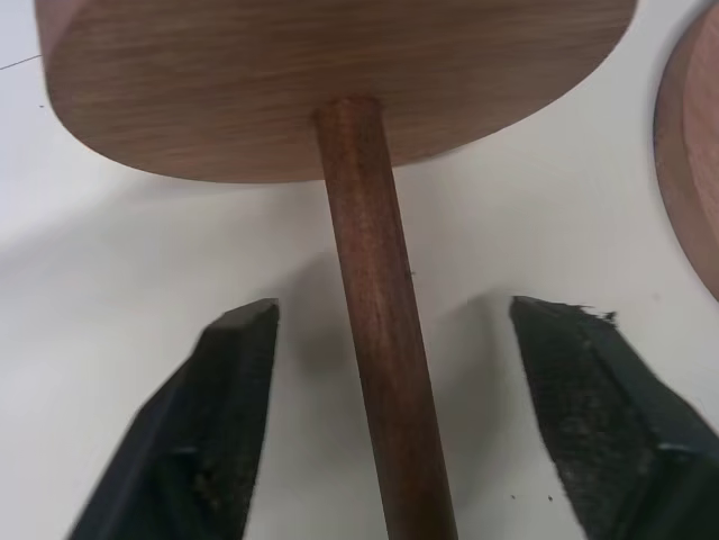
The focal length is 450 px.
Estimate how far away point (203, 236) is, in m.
0.114
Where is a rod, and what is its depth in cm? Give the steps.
Position in the image: (378, 339)
Opposite edges: (351, 327), (418, 315)
Size in pixels = sqrt((418 - 351)**2 + (327 - 315)**2) = 68 px
Real size ~ 1.2 cm
Distance from the camera = focal length * real size / size in pixels = 450 * 1.2 / 68 = 7.9 cm
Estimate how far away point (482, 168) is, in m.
0.120
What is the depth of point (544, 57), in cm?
8.1
